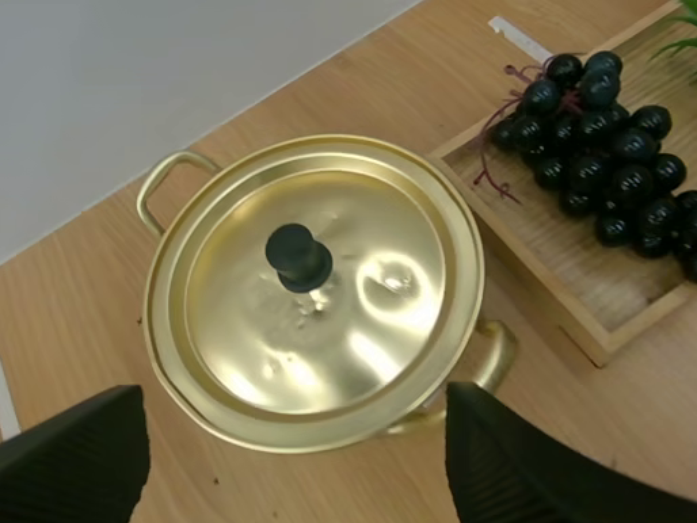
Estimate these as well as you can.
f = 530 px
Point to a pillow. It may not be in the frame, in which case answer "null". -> null
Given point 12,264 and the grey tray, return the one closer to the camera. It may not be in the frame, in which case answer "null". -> null
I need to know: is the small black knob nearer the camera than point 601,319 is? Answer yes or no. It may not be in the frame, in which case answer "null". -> Yes
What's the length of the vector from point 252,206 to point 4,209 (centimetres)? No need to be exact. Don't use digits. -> Twenty-one centimetres
